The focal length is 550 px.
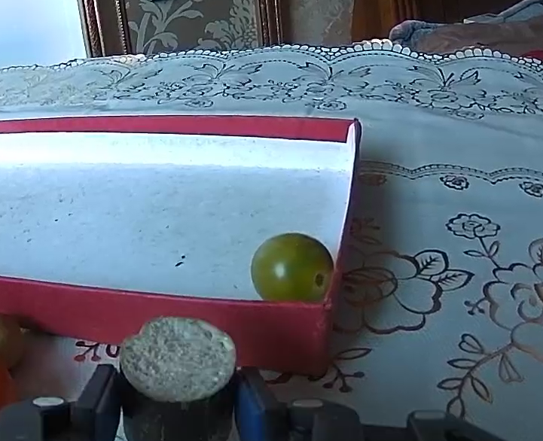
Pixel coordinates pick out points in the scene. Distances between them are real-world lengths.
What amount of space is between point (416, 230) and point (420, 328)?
0.263 ft

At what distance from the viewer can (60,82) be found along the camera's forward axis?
2.086 feet

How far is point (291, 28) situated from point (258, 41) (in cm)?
12.4

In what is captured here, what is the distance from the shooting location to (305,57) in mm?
623

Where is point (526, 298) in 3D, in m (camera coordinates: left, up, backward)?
(-0.118, -0.034, -0.237)

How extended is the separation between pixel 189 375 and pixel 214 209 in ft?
0.633

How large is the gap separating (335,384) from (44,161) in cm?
30.0

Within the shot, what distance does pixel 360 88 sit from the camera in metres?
0.531

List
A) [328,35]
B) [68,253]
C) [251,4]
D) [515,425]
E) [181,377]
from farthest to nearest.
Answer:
[328,35]
[251,4]
[68,253]
[515,425]
[181,377]

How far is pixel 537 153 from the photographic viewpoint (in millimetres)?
383

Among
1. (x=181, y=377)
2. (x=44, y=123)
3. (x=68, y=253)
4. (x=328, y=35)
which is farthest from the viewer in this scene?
(x=328, y=35)

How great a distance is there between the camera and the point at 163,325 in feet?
0.468

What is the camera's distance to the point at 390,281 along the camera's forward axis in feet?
0.832

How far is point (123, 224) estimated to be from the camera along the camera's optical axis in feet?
1.011

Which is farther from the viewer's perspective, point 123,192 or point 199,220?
point 123,192

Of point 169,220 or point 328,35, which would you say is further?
point 328,35

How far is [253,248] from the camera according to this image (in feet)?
0.923

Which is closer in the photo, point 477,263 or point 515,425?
point 515,425

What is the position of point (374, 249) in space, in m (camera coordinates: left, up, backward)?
(-0.052, -0.014, -0.279)

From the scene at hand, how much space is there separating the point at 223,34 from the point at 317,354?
980 mm

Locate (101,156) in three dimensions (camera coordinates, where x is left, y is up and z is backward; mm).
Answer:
(122, 47, -390)

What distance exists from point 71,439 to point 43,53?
3.333ft

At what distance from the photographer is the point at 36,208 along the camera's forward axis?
33.6 centimetres
